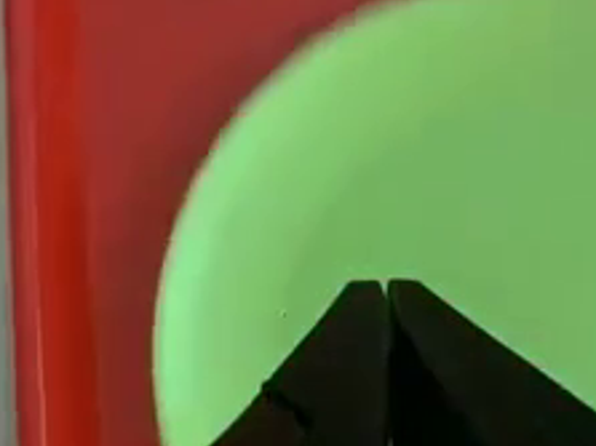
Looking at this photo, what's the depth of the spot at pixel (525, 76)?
It's 0.302 m away.
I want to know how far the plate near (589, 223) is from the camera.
That's 0.299 m.
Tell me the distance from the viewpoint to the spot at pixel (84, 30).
The camera is 0.349 m from the spot at pixel (84, 30).
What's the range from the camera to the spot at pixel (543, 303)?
0.298 m.
